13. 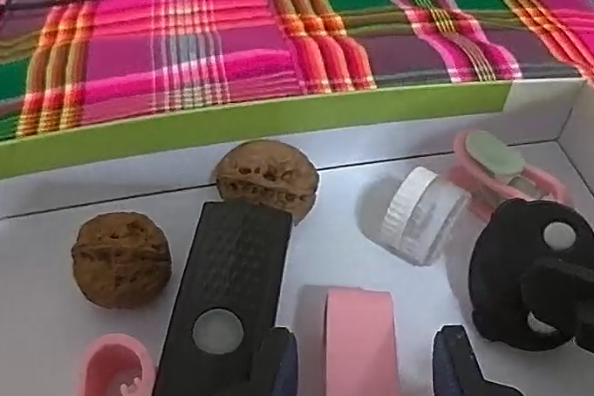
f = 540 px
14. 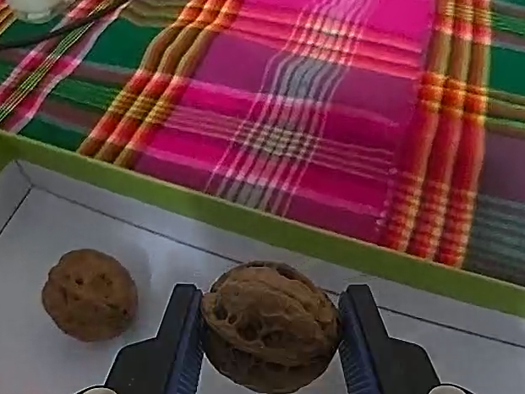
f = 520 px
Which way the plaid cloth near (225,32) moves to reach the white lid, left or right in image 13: right.
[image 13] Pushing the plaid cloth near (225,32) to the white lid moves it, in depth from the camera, closer
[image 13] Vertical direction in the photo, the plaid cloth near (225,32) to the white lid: down.
